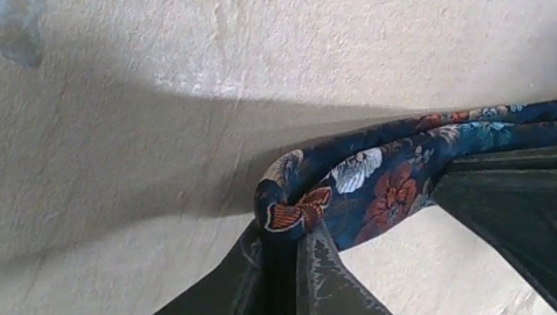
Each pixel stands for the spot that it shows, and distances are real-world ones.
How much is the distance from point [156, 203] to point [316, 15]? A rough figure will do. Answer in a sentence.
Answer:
I'd say 6 centimetres.
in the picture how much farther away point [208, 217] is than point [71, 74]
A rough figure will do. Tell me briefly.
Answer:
Roughly 4 centimetres.
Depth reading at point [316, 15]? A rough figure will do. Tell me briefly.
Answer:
Estimated at 15 centimetres.
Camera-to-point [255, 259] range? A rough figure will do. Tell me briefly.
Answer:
Around 12 centimetres.
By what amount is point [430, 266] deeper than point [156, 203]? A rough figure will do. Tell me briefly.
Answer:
8 centimetres, approximately.
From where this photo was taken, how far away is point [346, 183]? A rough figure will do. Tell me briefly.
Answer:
Depth: 16 centimetres.
